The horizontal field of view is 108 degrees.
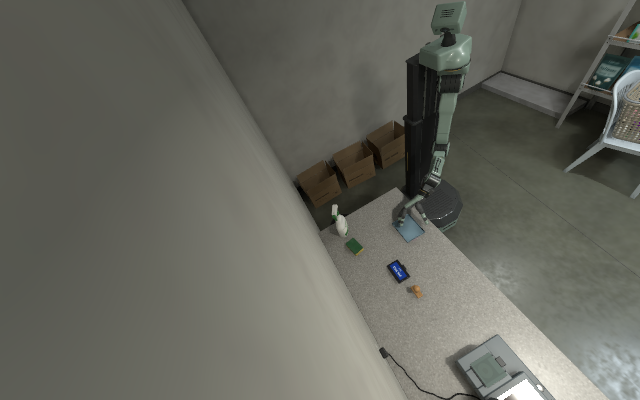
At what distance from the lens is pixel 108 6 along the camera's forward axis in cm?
18.6

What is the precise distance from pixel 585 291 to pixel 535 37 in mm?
2715

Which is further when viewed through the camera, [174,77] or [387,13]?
[387,13]

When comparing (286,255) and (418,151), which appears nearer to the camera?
(286,255)

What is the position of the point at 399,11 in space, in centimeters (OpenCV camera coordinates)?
(71.8, -170.3, 212.1)

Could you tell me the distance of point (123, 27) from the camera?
19.2cm

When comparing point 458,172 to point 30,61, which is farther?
point 458,172

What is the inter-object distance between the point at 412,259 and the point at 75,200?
4.574 feet

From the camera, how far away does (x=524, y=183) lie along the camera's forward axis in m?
2.278

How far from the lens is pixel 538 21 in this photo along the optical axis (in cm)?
254.7

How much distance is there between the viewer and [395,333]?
3.676 feet

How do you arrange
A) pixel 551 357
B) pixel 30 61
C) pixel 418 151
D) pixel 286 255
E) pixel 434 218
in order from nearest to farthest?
pixel 30 61
pixel 286 255
pixel 551 357
pixel 418 151
pixel 434 218

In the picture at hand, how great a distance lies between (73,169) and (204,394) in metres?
0.083

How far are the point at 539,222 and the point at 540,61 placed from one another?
79.91 inches

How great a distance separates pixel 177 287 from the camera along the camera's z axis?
0.089 m

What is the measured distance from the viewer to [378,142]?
9.668 ft

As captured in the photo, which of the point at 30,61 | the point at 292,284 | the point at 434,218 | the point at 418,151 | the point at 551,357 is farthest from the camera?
the point at 434,218

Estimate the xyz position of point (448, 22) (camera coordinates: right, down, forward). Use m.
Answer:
(0.558, -0.771, 1.020)

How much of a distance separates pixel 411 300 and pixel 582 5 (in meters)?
3.229

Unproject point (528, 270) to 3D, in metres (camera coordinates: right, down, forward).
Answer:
(1.659, 0.561, 1.867)

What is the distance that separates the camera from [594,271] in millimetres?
1744

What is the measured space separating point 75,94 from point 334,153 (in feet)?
9.017

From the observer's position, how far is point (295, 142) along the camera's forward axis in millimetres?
2577
